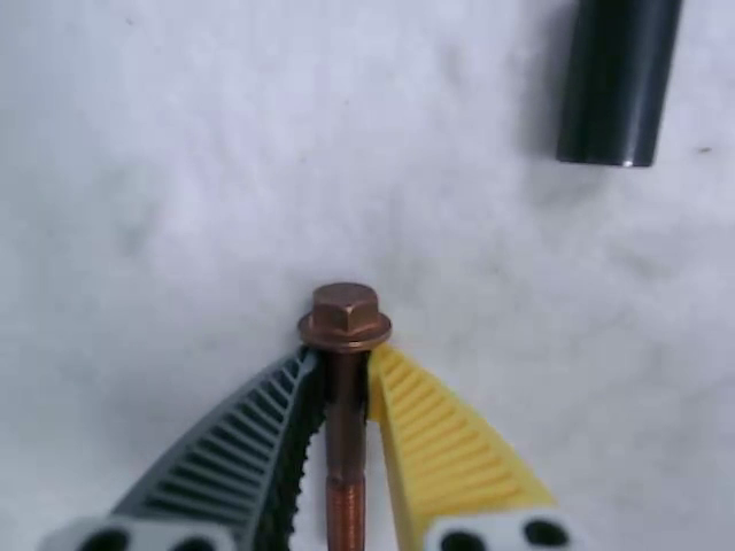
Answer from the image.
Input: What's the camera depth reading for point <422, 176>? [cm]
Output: Its depth is about 11.3 cm.
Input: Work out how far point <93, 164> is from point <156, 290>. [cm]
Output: Roughly 3.1 cm in a straight line.
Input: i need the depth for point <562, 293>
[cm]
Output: Roughly 11.8 cm.
